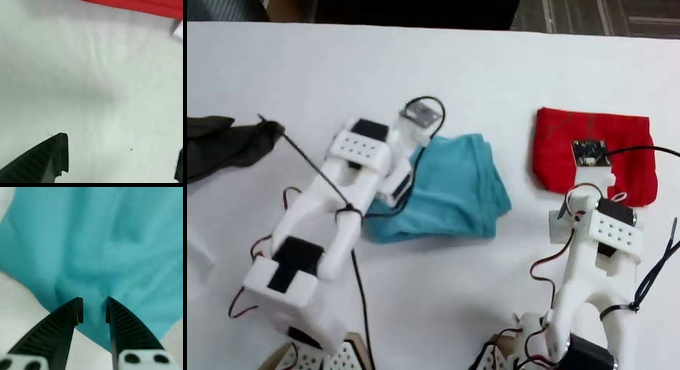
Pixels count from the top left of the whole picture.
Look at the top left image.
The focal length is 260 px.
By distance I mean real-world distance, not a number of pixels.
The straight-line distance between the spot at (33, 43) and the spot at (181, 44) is 0.08 m.
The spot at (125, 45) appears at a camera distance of 0.15 m.
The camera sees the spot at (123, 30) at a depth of 0.15 m.
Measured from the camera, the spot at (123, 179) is 0.16 m away.
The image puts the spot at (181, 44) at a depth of 0.15 m.
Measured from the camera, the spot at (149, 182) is 0.17 m away.
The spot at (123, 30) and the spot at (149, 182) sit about 0.09 m from each other.
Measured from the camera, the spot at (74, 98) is 0.15 m away.
